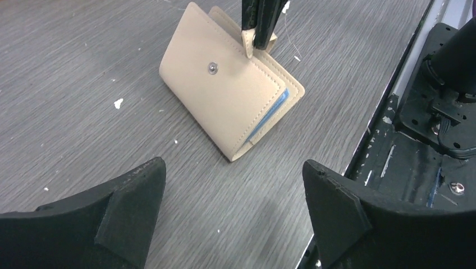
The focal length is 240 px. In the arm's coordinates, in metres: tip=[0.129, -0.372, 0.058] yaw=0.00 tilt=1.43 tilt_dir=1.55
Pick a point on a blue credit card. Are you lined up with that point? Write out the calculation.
Blue credit card: pixel (269, 115)
Where the gripper would land if lowered straight down: (227, 188)
Offset right in the picture ≈ 0.024 m
Offset up in the picture ≈ 0.038 m
Picture right, in the arm's axes = (cos(yaw), sin(yaw)) = (cos(0.00), sin(0.00)) = (1.000, 0.000)
Picture up, in the arm's axes = (-sin(yaw), cos(yaw)) = (0.000, 1.000)
Move = offset right × picture right + offset up × picture up = 0.024 × (1.000, 0.000) + 0.038 × (0.000, 1.000) = (0.024, 0.038) m
New position = tip + move = (0.129, -0.372) + (0.024, 0.038) = (0.153, -0.334) m
Distance to move = √(0.024² + 0.038²) = 0.045 m
Lined up (within 0.02 m)? 0.045 ≥ 0.02, so no
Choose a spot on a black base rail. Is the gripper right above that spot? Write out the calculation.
Black base rail: pixel (417, 140)
Where the gripper would land if lowered straight down: (227, 188)
Offset right in the picture ≈ 0.179 m
Offset up in the picture ≈ 0.052 m
Picture right, in the arm's axes = (cos(yaw), sin(yaw)) = (cos(0.00), sin(0.00)) = (1.000, 0.000)
Picture up, in the arm's axes = (-sin(yaw), cos(yaw)) = (0.000, 1.000)
Move = offset right × picture right + offset up × picture up = 0.179 × (1.000, 0.000) + 0.052 × (0.000, 1.000) = (0.179, 0.052) m
New position = tip + move = (0.129, -0.372) + (0.179, 0.052) = (0.308, -0.320) m
Distance to move = √(0.179² + 0.052²) = 0.186 m
Lined up (within 0.02 m)? 0.186 ≥ 0.02, so no
